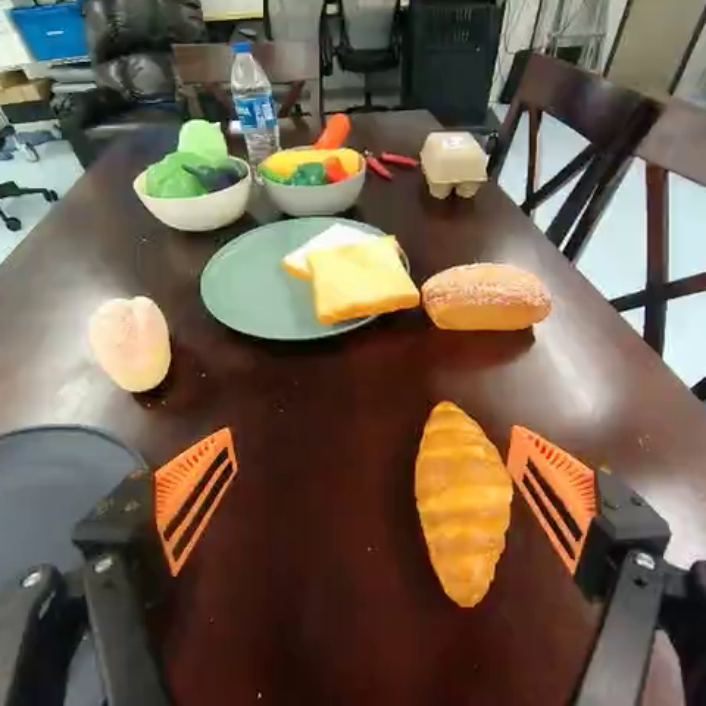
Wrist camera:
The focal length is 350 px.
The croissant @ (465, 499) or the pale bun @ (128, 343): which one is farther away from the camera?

The pale bun.

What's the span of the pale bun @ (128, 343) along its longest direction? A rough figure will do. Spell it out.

Four inches.

